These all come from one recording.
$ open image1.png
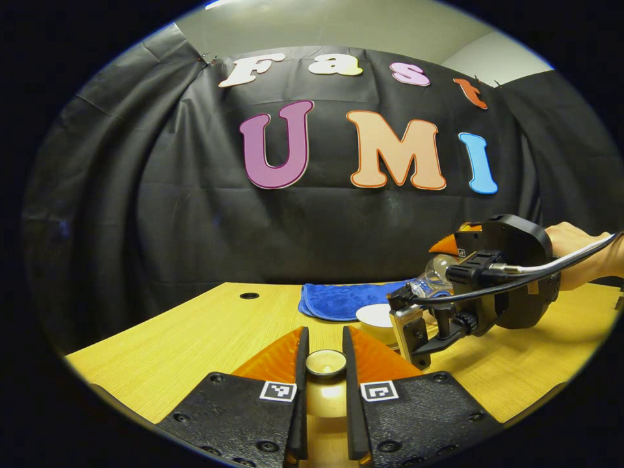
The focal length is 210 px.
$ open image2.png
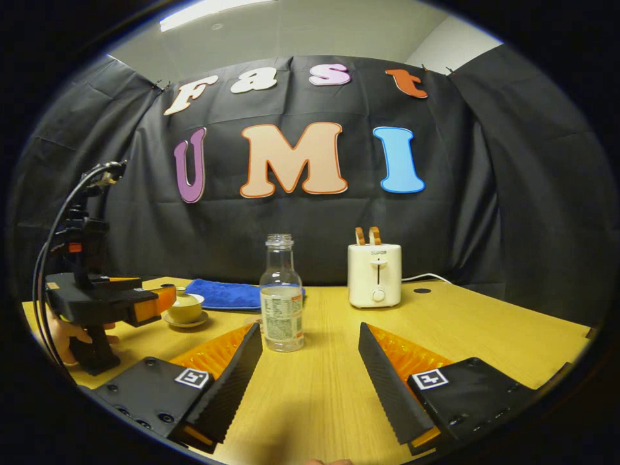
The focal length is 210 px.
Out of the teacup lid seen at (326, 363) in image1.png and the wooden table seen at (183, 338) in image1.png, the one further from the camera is the wooden table.
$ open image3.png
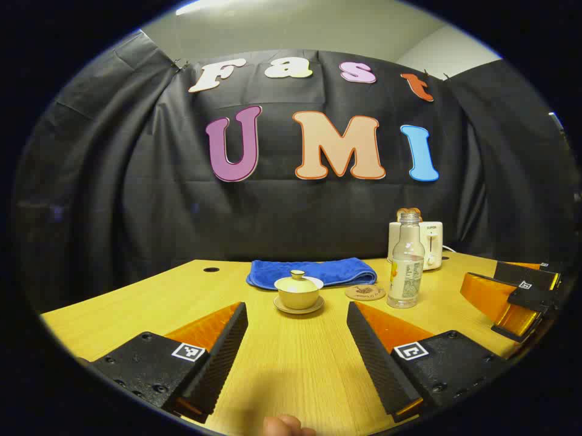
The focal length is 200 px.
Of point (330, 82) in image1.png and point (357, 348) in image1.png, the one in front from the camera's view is point (357, 348) in image1.png.
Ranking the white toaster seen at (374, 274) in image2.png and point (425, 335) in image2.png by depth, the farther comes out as the white toaster seen at (374, 274) in image2.png.
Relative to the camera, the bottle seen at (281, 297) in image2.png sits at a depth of 25.5cm.
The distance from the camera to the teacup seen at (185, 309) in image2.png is 29.2cm.
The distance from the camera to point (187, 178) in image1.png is 60.8cm.
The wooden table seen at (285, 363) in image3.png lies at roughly 15.8cm from the camera.
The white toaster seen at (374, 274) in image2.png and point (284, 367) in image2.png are 29.0cm apart.
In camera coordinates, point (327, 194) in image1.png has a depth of 61.1cm.
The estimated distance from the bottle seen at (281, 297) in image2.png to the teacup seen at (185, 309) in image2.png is 19.7cm.
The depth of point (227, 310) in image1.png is 39.7cm.
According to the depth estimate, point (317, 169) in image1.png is 61.1cm from the camera.
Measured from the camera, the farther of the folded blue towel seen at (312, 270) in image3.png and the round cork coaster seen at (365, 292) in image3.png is the folded blue towel.
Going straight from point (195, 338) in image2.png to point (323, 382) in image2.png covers 23.2cm.
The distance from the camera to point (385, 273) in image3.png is 47.6cm.
